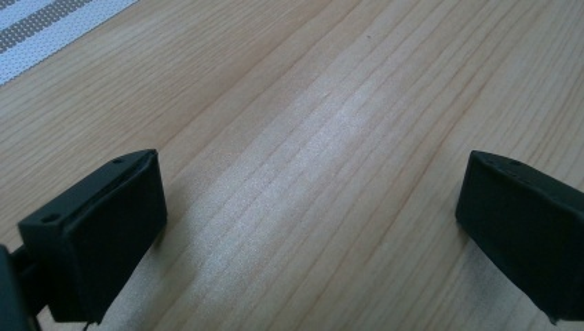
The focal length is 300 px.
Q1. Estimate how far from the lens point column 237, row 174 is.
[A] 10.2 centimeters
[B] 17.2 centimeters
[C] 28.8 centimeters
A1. A

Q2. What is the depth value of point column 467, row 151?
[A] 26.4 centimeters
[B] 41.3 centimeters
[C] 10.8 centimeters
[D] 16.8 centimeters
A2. C

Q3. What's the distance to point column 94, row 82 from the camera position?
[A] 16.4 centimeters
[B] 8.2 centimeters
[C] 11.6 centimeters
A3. C

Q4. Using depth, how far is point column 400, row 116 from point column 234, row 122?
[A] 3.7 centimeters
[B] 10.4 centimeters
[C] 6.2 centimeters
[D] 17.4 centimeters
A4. C

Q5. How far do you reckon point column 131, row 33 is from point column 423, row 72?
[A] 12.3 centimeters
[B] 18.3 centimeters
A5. A

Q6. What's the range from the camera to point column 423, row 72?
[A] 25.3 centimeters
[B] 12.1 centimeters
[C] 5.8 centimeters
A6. B

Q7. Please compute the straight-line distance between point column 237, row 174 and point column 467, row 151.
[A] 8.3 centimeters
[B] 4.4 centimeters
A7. A

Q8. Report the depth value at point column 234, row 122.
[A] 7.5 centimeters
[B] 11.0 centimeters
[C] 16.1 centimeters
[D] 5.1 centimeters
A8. B

